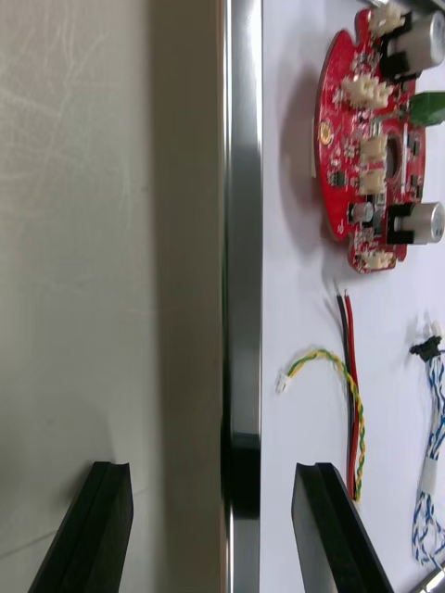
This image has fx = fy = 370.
Prompt: Tell me the distance from the camera to the circuit board at (x=371, y=138). Use cm.
Response: 12.4 centimetres

Prompt: Camera distance of point (x=120, y=222) in cm?
Response: 10.1 centimetres

Prompt: What distance is point (x=60, y=263) from the camera at in cm?
Response: 9.4 centimetres

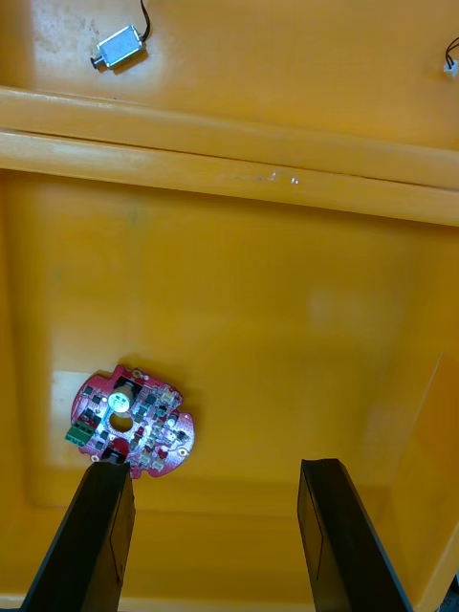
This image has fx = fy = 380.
Prompt: Tell me the distance from the camera to the board at (x=132, y=429). Use cm.
Response: 27.0 centimetres

Prompt: Camera distance of point (x=175, y=127) in cm?
Response: 15.2 centimetres

Prompt: What distance is point (x=391, y=290) from the camera at in cm?
Response: 24.9 centimetres

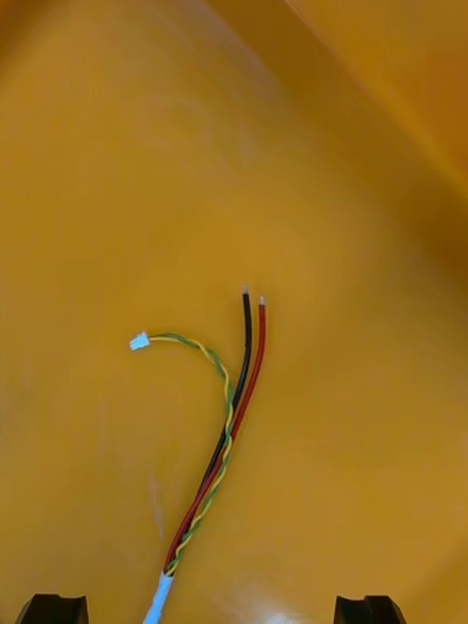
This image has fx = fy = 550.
Prompt: Tell me the distance from the camera to point (x=344, y=556). Use cm.
Response: 18.7 centimetres

Prompt: Camera distance of the glossy yellow bin at (x=60, y=180) in cm?
Response: 16.1 centimetres

Prompt: What distance is point (x=54, y=25) from the camera at in cm?
Response: 15.4 centimetres

